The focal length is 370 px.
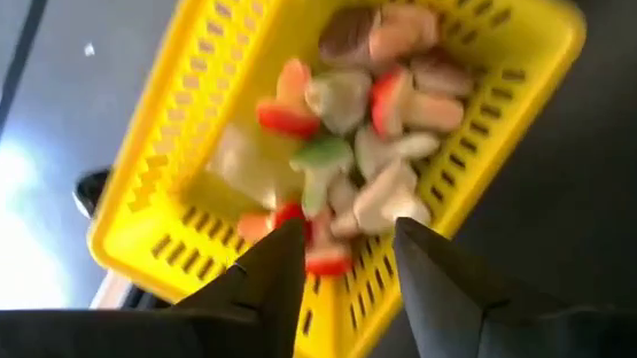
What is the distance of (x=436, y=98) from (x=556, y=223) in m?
0.073

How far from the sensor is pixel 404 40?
0.143 metres

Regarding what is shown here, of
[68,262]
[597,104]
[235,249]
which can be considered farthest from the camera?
[68,262]

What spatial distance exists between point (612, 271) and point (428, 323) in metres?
0.119

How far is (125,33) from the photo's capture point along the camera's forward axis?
0.686ft

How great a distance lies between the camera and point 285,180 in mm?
176

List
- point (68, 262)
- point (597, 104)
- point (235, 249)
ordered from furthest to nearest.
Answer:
point (68, 262)
point (235, 249)
point (597, 104)

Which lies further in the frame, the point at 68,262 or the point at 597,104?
the point at 68,262

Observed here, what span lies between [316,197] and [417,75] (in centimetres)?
6.7

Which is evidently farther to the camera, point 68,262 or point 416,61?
point 68,262

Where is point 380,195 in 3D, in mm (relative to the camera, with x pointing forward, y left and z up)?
(151, -25, -7)

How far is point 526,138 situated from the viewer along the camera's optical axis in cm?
15.4

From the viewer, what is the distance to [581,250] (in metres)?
0.154

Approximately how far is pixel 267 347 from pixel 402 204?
0.098 m

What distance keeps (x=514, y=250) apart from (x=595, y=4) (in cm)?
10.3

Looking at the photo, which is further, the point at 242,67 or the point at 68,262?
the point at 68,262

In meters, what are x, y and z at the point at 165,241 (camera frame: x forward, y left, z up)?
(0.175, 0.072, -0.029)

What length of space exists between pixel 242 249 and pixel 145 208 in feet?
0.167

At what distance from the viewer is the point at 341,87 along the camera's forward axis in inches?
5.99

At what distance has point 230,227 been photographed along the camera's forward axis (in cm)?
18.8

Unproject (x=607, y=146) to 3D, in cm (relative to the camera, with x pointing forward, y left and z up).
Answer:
(14.5, -11.5, 1.3)

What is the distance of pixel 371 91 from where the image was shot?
15.4 cm

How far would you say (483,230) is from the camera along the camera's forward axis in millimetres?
165
